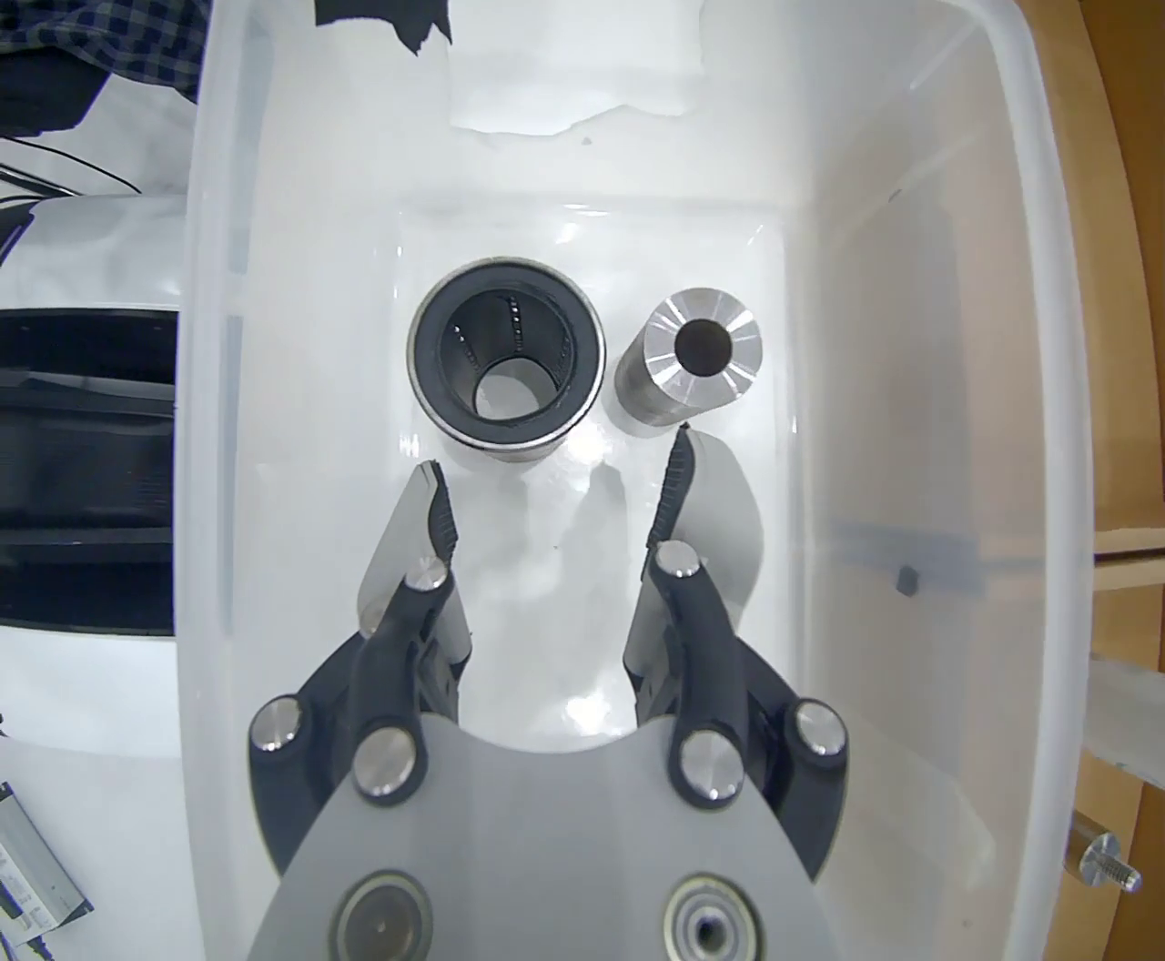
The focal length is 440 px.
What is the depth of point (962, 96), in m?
0.103
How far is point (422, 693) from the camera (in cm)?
6.9
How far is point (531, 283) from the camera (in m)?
0.111
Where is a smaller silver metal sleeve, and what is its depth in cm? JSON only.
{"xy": [690, 369], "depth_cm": 13.5}
